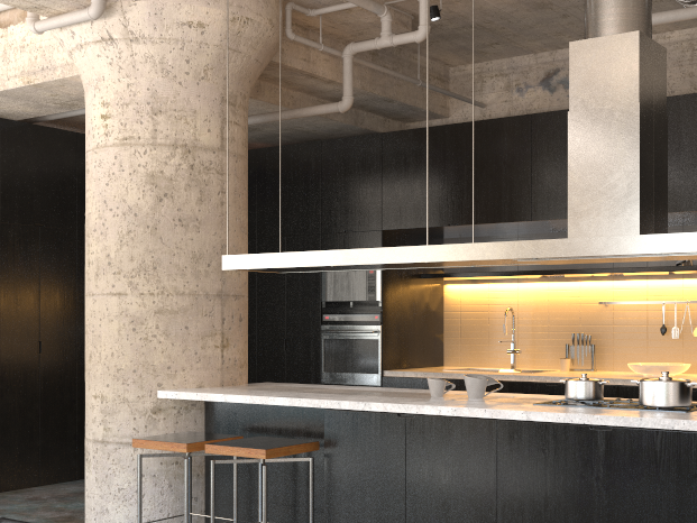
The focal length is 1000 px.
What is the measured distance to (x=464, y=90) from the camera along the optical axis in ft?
31.0

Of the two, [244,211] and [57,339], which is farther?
[57,339]

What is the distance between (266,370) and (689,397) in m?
5.34

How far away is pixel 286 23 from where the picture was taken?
7.10 m

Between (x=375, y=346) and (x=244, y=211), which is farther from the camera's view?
(x=375, y=346)

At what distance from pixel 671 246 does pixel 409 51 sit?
4927 mm

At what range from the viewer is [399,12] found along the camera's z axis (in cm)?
778

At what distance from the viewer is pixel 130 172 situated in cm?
650

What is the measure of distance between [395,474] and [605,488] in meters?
1.18

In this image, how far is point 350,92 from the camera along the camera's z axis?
7402mm

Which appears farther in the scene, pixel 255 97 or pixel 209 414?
pixel 255 97

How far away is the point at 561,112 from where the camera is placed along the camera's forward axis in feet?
25.2

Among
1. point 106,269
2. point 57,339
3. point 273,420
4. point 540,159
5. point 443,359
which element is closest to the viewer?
point 273,420

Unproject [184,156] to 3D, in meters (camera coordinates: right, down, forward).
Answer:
(-1.04, -0.67, 6.53)

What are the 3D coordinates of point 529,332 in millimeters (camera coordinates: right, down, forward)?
(1630, 641, 8868)

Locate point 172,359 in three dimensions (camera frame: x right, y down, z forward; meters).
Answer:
(-1.12, 0.63, 6.42)

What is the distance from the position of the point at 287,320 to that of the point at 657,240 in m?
5.16

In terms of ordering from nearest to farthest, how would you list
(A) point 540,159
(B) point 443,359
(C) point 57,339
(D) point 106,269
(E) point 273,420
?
1. (E) point 273,420
2. (D) point 106,269
3. (A) point 540,159
4. (C) point 57,339
5. (B) point 443,359

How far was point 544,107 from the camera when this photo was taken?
29.2 feet

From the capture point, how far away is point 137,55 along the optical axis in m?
6.48

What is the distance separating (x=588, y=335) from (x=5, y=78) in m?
5.03

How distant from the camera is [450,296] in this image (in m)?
9.41

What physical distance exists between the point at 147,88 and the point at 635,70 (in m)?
3.18
